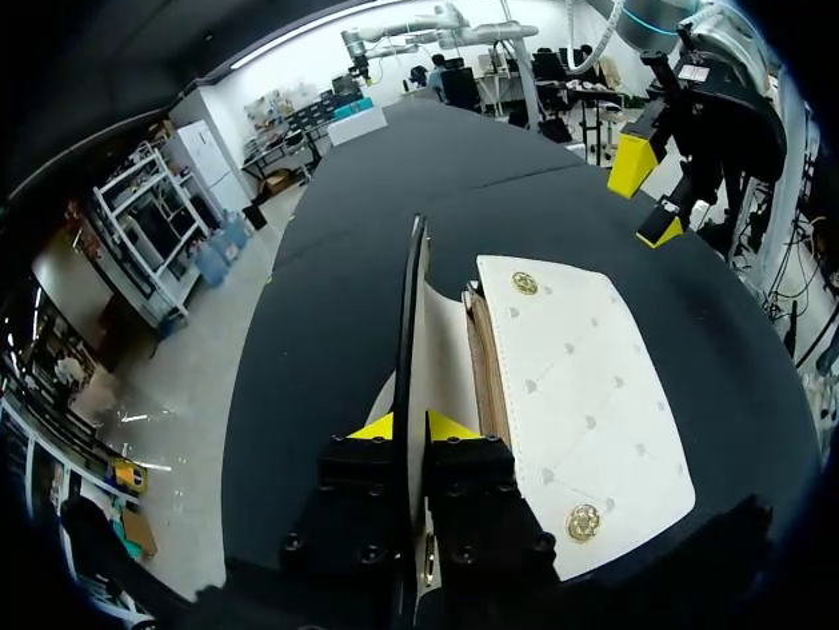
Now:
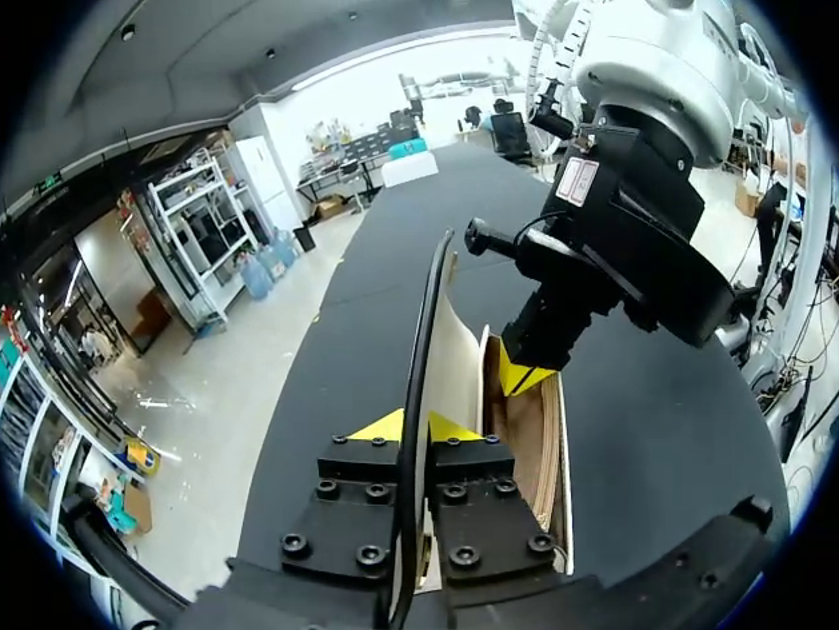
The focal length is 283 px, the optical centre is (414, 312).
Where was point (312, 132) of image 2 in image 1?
[254, 109]
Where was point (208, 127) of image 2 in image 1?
[148, 120]
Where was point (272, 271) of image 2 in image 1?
[226, 254]
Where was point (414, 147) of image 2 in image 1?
[360, 106]
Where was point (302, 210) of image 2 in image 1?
[249, 189]
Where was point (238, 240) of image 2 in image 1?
[188, 229]
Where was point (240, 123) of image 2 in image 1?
[181, 110]
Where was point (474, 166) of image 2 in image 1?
[427, 115]
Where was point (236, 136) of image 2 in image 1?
[177, 124]
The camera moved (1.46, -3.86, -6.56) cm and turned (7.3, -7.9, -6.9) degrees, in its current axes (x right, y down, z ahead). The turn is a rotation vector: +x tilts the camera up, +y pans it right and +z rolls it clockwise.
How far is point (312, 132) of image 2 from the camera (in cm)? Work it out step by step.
In image 1: (254, 109)
Lens distortion: too large to triangulate
Estimated depth ≈ 460.1 cm
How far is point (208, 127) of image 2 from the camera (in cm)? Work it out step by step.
In image 1: (148, 120)
Lens distortion: too large to triangulate
Estimated depth ≈ 329.9 cm
